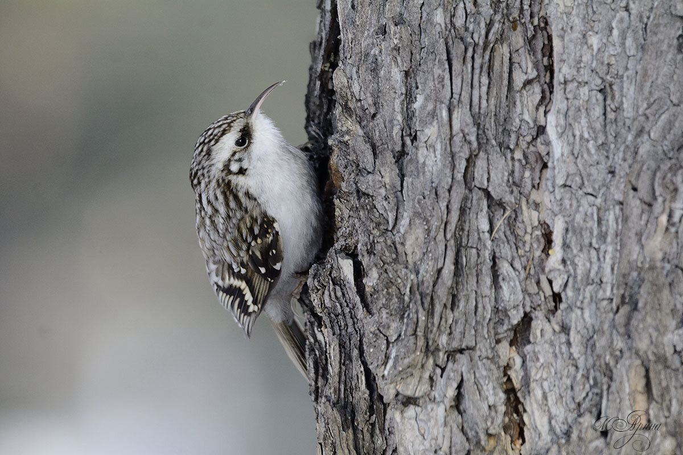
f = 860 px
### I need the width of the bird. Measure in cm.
4.1

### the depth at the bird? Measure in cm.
28.1

